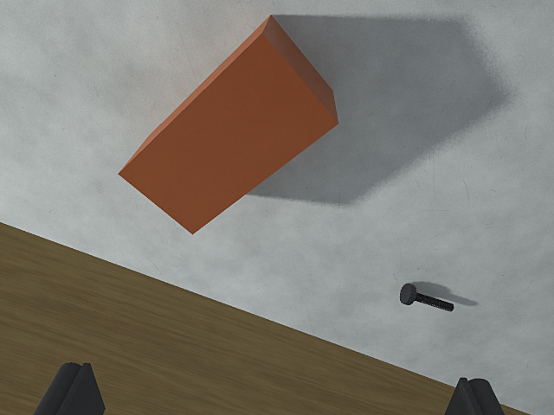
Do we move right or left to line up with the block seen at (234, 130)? left
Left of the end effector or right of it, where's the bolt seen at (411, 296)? right
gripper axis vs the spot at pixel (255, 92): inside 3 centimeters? No.
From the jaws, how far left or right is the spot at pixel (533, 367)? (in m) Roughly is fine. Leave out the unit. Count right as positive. 0.27
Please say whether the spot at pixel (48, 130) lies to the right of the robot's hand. No.
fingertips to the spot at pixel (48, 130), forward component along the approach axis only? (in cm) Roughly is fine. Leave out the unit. 20
